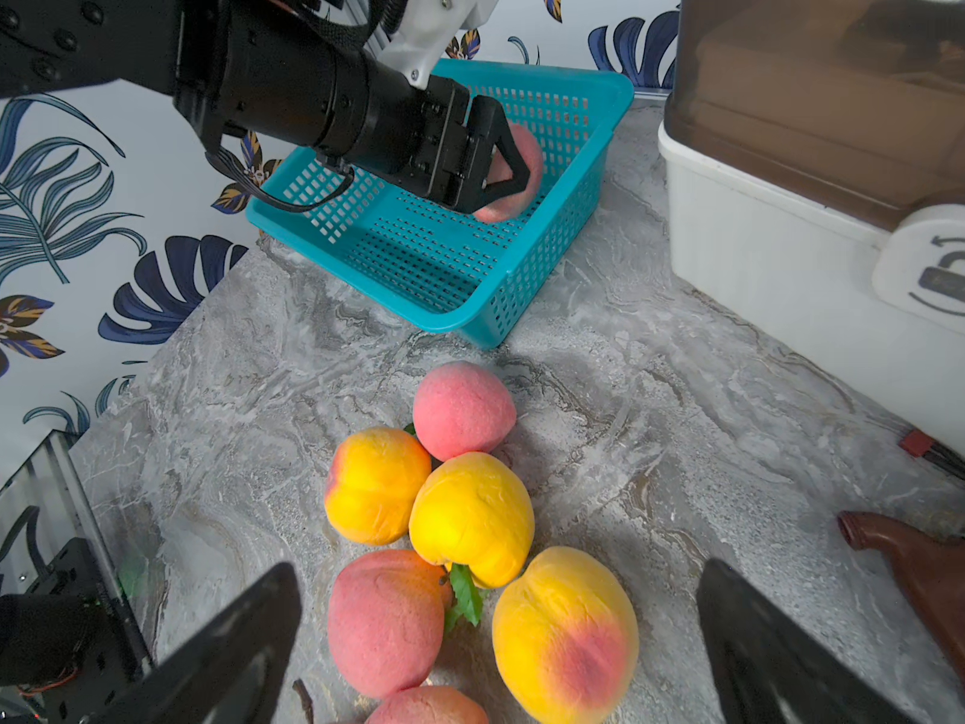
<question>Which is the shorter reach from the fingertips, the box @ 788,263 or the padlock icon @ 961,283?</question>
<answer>The padlock icon.</answer>
